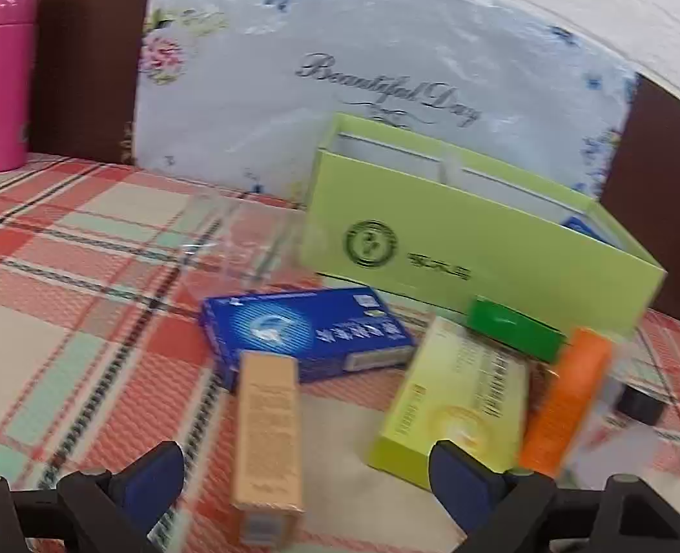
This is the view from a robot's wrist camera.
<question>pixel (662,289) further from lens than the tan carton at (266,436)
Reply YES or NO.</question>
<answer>YES</answer>
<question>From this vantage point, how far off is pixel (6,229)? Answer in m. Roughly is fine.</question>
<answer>Depth: 0.29 m.</answer>
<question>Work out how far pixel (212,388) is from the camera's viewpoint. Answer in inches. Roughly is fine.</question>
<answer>I'd say 9 in.</answer>
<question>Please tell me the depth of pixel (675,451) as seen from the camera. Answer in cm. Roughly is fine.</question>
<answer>I'd estimate 27 cm.</answer>
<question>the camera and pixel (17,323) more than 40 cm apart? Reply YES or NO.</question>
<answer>NO</answer>
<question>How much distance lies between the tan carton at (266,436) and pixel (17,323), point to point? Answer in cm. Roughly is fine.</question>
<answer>About 16 cm.</answer>
